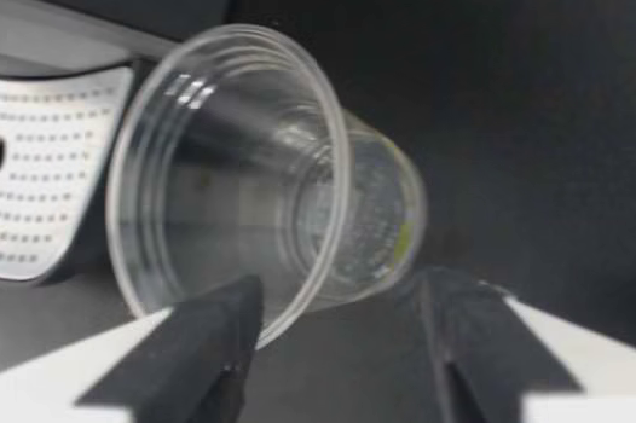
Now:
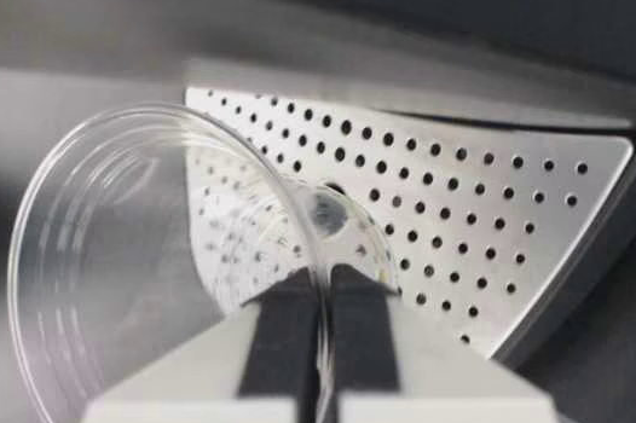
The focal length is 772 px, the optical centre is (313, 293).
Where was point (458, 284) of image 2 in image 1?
[56, 178]
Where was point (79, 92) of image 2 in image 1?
out of view
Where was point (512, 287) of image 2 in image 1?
[83, 173]
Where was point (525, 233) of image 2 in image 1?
[85, 135]
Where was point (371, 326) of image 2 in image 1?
on the gripper
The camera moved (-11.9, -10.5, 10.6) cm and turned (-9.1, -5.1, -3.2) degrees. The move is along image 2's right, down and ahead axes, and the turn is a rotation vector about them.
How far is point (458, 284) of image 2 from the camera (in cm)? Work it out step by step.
Same point in image 1: (56, 178)
Lens distortion: small
Without the rotation = (56, 178) rotated by (9.1, 5.1, 3.2) degrees = (132, 40)
Shift in x = 132 - 458 = -326 px
Pixels from centre = 132 - 313 = -181 px
Depth = (focal length * move right - pixels from centre * move ahead) / shift = (772 * (-11.9) - (-181) * 10.6) / (-326) = (-9186.8 - (-1918.6)) / (-326) = -7268.2 / (-326) = 22.3 cm
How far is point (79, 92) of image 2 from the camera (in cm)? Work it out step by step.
Same point in image 1: out of view, so can't triangulate
Estimated depth ~ 42.3 cm
